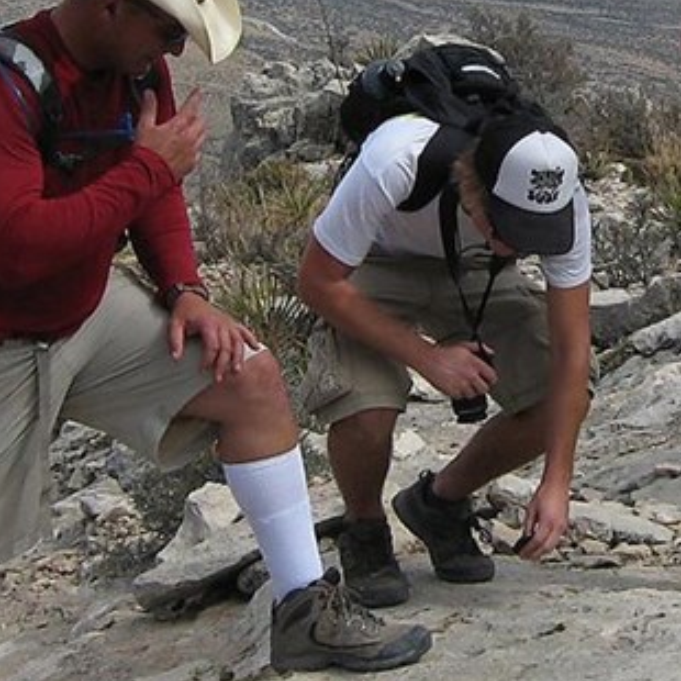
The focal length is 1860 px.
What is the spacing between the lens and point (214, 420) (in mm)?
3835

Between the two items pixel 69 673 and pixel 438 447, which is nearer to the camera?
pixel 69 673

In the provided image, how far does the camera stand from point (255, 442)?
3.82 metres

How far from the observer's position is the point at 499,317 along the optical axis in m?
4.32

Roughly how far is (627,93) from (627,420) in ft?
22.3

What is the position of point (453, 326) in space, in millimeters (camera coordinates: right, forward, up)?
(264, 4353, 33)

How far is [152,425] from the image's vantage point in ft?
12.5

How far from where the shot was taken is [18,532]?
12.2ft

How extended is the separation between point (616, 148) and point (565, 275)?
8.47 meters

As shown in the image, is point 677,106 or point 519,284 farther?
point 677,106

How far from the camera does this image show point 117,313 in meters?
3.80

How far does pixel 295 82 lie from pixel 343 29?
2177 cm

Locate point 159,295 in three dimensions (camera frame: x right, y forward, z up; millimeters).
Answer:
(-379, 3890, 94)

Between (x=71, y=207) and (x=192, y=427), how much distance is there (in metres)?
0.66

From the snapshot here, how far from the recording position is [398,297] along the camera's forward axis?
171 inches

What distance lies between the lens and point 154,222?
3.91 metres

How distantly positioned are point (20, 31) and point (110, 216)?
1.36ft

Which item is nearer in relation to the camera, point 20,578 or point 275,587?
point 275,587

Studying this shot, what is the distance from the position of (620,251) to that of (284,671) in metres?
5.59

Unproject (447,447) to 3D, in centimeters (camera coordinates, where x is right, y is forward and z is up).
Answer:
(40, 693, -40)

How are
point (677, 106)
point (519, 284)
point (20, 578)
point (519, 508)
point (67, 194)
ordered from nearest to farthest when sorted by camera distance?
point (67, 194) < point (519, 284) < point (519, 508) < point (20, 578) < point (677, 106)

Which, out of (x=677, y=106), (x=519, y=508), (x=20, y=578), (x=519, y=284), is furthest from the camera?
(x=677, y=106)

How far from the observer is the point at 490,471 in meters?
4.51
